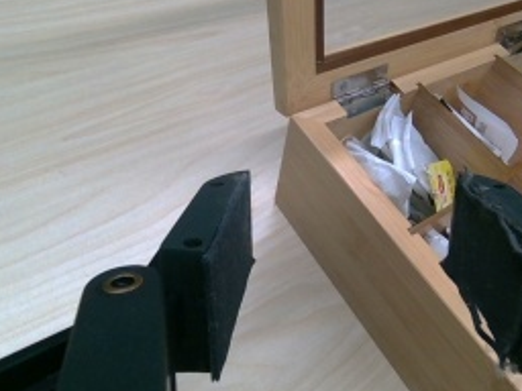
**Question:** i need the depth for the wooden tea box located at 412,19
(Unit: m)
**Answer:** It's roughly 0.246 meters from the lens.

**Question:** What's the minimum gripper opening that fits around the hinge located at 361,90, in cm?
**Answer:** About 1.9 centimeters, judging by the image.

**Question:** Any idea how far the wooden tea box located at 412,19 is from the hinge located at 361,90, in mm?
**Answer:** I'd say 53 millimeters.

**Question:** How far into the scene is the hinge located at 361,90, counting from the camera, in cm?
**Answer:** 23.6 centimeters, roughly.

